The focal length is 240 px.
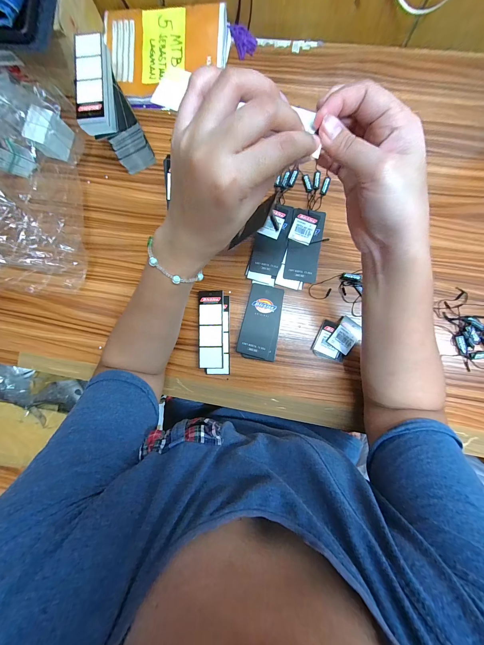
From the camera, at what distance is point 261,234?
1.225 feet

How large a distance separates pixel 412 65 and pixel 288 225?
33.3 cm

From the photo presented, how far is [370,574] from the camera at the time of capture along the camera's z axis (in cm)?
14.9

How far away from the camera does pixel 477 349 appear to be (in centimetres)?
35.1

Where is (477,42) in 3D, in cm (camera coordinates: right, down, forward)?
(37.2, -44.5, 38.3)

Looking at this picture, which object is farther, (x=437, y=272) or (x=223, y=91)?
(x=437, y=272)

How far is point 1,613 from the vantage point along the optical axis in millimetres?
109

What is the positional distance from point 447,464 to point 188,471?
224 millimetres

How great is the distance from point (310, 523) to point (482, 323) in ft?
1.24

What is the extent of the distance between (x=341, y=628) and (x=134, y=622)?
0.11 meters

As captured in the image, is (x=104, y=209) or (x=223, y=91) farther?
(x=104, y=209)

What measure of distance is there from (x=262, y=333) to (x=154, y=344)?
0.16 metres

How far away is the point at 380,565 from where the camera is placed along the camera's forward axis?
151mm

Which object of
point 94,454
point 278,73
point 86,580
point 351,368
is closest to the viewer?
point 86,580

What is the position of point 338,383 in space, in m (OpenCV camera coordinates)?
(0.147, 0.093, 0.367)

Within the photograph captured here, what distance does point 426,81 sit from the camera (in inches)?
15.32

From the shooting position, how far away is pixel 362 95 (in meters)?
0.16

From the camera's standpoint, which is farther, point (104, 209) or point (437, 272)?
point (104, 209)

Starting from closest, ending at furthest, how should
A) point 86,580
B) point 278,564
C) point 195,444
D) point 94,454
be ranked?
1. point 86,580
2. point 278,564
3. point 94,454
4. point 195,444

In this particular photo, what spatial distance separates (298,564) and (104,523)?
13.0 cm

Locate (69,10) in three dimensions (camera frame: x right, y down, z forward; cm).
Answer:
(-23.7, -42.9, 33.2)

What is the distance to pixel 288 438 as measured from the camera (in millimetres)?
281

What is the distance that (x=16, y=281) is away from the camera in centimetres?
36.7
